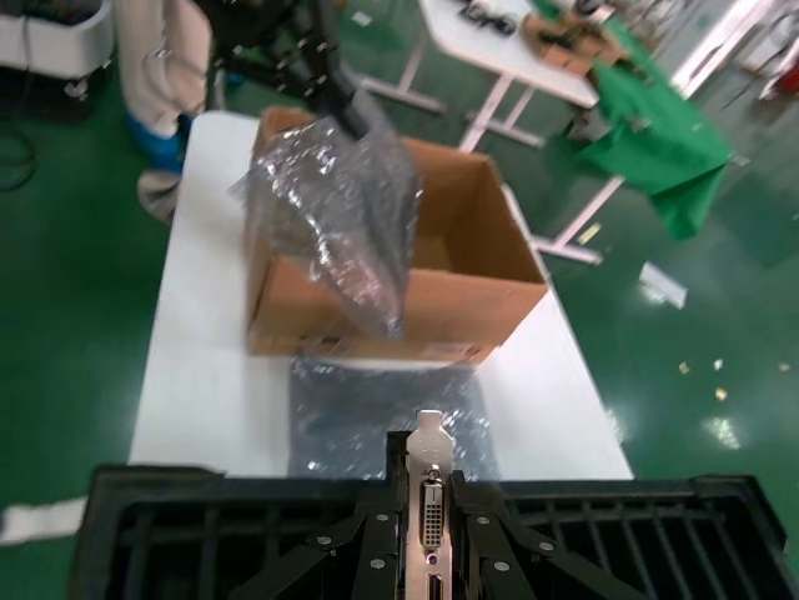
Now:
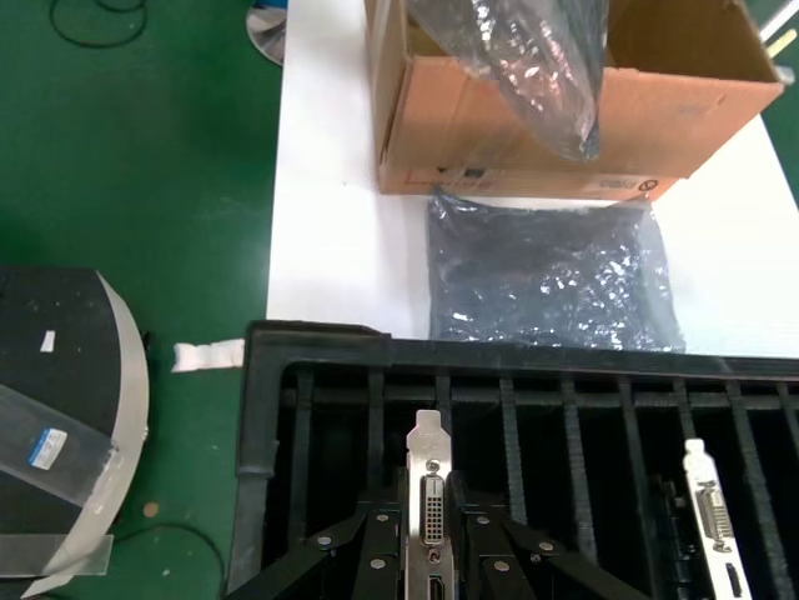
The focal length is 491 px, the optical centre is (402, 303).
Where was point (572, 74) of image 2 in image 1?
[380, 283]
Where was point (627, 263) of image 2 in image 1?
[456, 415]
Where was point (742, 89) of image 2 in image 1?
[521, 287]
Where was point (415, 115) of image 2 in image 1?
[278, 297]
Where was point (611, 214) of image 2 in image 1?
[444, 374]
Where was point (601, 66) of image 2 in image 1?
[406, 275]
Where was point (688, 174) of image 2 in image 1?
[501, 343]
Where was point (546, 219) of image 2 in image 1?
[391, 378]
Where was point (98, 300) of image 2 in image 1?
out of view
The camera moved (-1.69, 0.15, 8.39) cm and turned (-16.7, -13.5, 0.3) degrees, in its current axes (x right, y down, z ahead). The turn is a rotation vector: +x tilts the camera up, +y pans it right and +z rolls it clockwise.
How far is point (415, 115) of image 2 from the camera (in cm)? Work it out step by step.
In image 1: (278, 297)
Lens distortion: small
Without the rotation = (278, 297) rotated by (16.7, 13.5, -0.3) degrees = (394, 151)
Shift in y = 151 − 115 = 36 px
Pixels from centre = 151 − 303 = -152 px
Depth = (focal length × move down − pixels from centre × move ahead) / shift = (491 × 0.15 − (-152) × 8.39) / 36 = (73.65 − (-1275.28)) / 36 = 1348.93 / 36 = 37.5 cm
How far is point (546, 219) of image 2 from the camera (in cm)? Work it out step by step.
In image 1: (391, 378)
Lens distortion: small
Without the rotation = (391, 378) rotated by (16.7, 13.5, -0.3) degrees = (509, 233)
Shift in x = 509 − 546 = -37 px
Pixels from centre = 509 − 402 = 107 px
Depth = (focal length × move right − pixels from centre × move ahead) / shift = (491 × (-1.69) − 107 × 8.39) / (-37) = (-829.79 − 897.73) / (-37) = -1727.52 / (-37) = 46.7 cm
